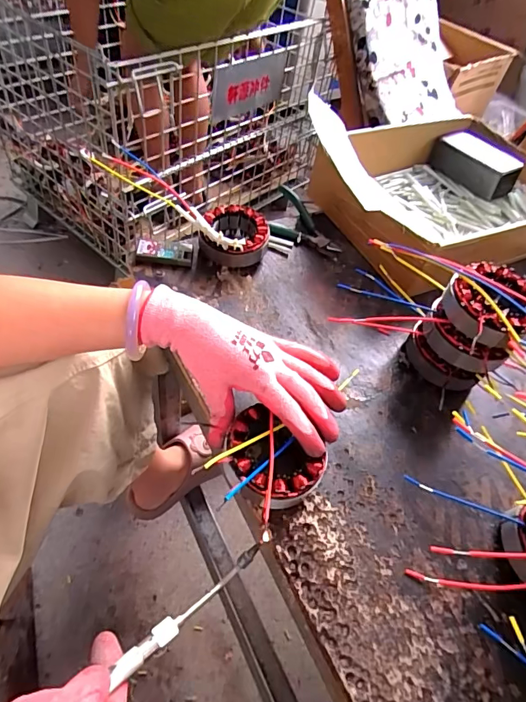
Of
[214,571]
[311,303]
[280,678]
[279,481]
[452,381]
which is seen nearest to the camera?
[279,481]

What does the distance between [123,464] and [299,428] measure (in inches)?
11.14

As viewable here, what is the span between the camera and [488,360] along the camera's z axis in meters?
0.432

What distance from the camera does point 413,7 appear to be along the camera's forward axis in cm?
112.6

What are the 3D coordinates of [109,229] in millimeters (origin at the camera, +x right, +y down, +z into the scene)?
(-402, -320, 1119)

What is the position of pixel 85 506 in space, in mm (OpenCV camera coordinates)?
(-358, 314, 877)

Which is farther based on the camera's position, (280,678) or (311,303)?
(280,678)

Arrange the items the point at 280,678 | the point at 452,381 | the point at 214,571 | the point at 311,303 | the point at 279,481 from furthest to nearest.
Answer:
the point at 214,571
the point at 280,678
the point at 311,303
the point at 452,381
the point at 279,481

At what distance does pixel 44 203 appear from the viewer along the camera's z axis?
124.6 cm

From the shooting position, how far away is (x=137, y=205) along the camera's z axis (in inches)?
39.45

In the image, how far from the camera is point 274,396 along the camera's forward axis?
360mm

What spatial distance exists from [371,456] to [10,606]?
0.690 m

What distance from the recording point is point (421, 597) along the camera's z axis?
357mm

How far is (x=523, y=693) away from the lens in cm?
33.1

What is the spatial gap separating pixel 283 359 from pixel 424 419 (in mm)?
177

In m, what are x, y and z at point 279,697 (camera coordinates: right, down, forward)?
(0.023, 0.484, 0.626)

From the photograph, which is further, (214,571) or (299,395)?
(214,571)

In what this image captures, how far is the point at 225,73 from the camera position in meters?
0.946

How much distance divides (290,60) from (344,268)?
0.899 m

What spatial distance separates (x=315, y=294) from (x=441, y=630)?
35.0 centimetres

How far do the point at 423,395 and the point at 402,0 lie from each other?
3.731 feet

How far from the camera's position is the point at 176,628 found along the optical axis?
296mm

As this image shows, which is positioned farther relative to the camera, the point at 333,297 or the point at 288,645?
the point at 288,645
